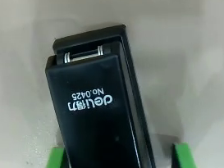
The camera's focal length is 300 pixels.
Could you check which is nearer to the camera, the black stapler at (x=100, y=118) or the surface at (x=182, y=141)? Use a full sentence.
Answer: Of the black stapler at (x=100, y=118) and the surface at (x=182, y=141), the lower depth value goes to the black stapler at (x=100, y=118).
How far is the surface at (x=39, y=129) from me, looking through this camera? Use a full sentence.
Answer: The camera is separated from the surface at (x=39, y=129) by 15.4 cm.
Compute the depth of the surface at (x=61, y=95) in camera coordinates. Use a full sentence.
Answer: In this image, the depth of the surface at (x=61, y=95) is roughly 10.7 cm.
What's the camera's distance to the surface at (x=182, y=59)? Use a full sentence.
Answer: Relative to the camera, the surface at (x=182, y=59) sits at a depth of 13.5 cm.
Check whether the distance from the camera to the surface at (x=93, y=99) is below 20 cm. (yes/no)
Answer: Yes.
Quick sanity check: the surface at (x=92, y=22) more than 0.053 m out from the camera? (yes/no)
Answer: Yes.
